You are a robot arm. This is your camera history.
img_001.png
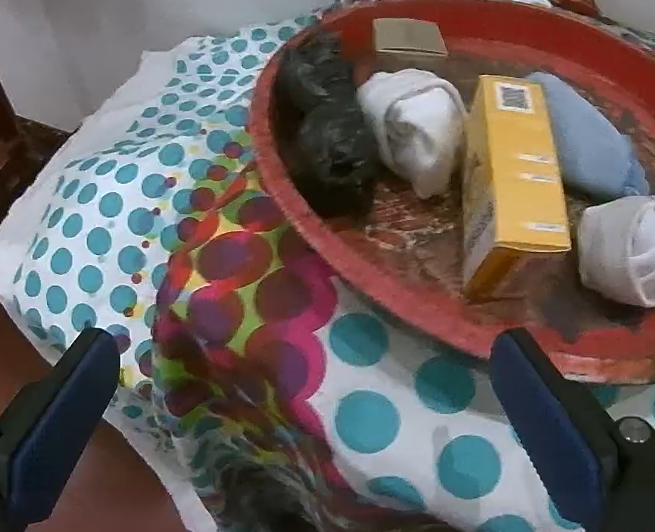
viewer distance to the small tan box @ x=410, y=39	25.5 cm
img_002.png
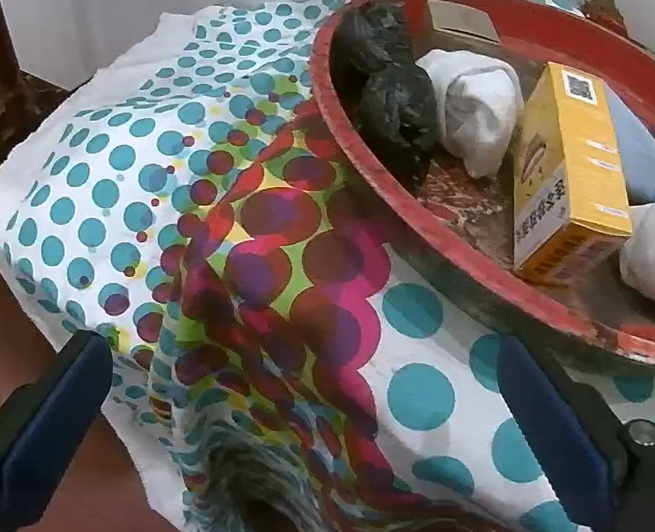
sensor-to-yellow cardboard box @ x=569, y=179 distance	15.2 cm
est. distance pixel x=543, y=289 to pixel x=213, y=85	44.0 cm
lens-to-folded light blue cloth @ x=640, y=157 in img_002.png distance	21.6 cm
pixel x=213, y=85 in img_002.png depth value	49.7 cm
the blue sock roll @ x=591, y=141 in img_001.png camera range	22.1 cm
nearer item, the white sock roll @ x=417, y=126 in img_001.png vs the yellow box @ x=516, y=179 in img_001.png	the yellow box
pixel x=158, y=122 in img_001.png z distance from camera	52.2 cm
